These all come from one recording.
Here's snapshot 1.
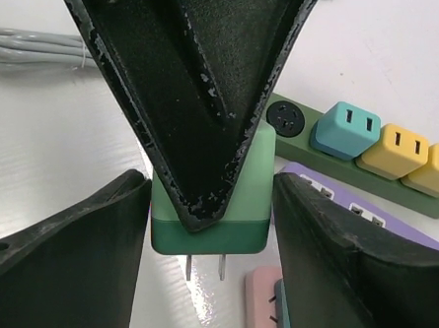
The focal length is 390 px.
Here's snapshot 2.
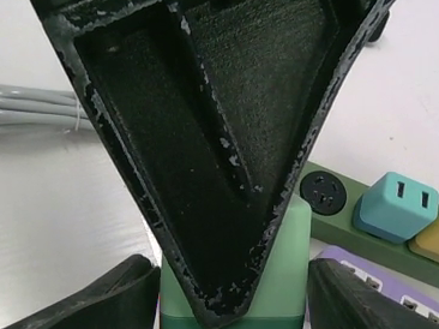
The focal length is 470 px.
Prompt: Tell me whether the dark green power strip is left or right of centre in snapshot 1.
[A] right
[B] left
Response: A

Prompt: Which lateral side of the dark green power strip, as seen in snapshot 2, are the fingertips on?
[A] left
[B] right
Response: A

